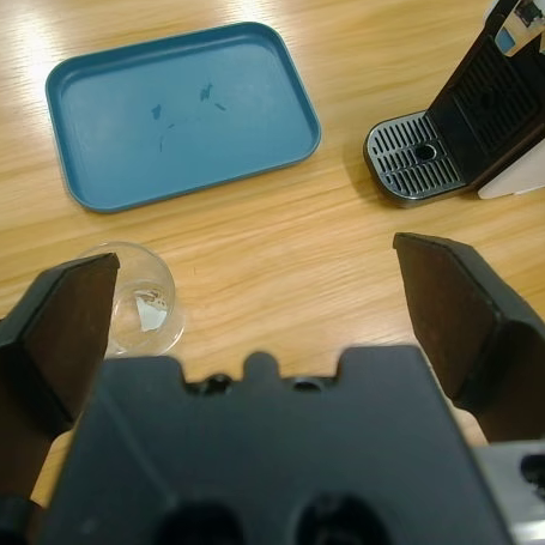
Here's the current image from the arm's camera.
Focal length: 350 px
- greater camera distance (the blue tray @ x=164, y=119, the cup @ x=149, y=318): blue tray
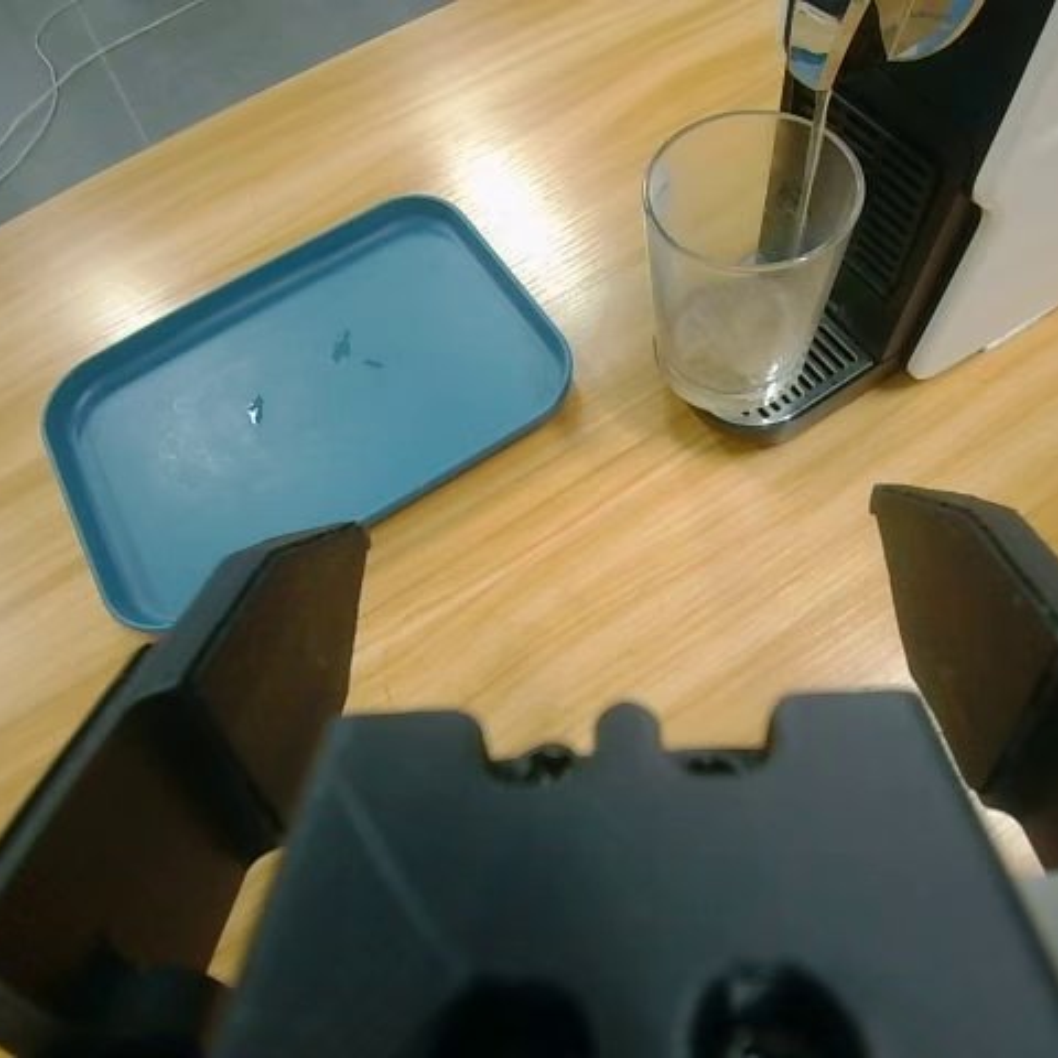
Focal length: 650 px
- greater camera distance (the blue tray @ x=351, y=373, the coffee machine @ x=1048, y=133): blue tray
